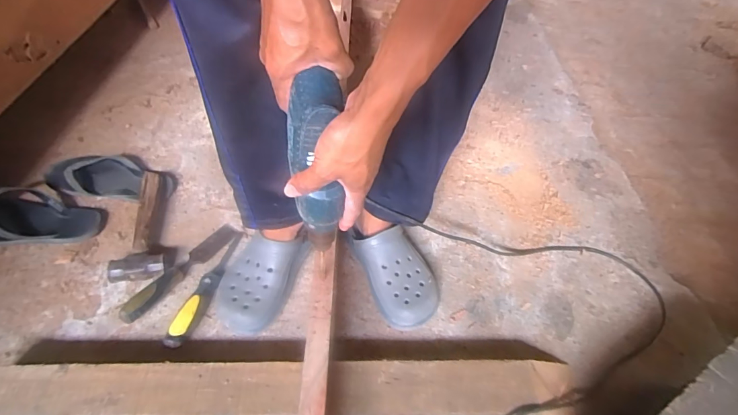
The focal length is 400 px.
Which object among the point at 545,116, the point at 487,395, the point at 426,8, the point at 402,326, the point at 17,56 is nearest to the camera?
the point at 426,8

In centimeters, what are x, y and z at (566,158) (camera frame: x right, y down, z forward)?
(50.9, -12.7, 102.5)

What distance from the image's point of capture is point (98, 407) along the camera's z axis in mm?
537

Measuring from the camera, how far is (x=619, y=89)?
4.470 ft

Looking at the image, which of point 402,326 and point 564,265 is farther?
point 564,265

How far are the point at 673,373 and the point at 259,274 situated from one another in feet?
2.390

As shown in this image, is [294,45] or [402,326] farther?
[402,326]

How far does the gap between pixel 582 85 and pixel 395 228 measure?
101.7cm

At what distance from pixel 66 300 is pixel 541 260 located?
87.3cm

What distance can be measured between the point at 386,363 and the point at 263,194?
0.314 metres

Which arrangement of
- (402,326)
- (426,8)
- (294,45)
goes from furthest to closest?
(402,326)
(294,45)
(426,8)

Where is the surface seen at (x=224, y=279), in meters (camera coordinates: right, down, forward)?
(-0.248, 0.122, 0.681)

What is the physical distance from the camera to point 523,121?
110.8 cm

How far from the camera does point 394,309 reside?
668mm

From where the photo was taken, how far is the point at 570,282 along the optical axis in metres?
0.785

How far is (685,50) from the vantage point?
5.159 feet

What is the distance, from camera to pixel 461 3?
28.2cm

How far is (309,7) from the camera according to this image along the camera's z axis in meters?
0.335

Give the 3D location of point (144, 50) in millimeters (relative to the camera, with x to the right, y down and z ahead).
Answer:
(-661, -463, 1171)

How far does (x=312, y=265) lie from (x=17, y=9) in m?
0.754

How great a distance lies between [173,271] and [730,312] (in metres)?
1.109

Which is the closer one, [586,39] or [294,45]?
[294,45]

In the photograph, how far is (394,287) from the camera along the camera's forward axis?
26.80 inches
